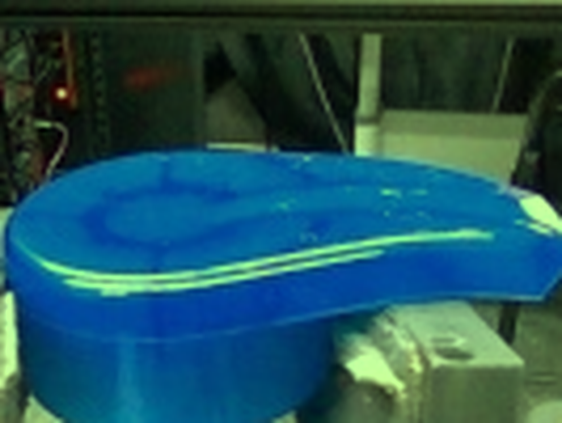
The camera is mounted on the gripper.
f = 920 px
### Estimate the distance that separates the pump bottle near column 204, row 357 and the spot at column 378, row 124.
158.8 cm

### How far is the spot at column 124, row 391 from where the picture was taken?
8.1 cm

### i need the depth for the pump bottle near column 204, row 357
8.1 cm

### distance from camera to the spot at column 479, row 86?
193.0 cm

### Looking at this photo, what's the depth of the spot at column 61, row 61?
202.0 cm

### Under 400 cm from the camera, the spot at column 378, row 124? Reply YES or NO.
YES

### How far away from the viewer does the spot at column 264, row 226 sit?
8.6 cm

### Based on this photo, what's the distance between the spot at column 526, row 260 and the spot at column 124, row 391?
3.7 cm

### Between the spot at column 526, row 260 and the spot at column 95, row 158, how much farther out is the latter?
199.2 cm

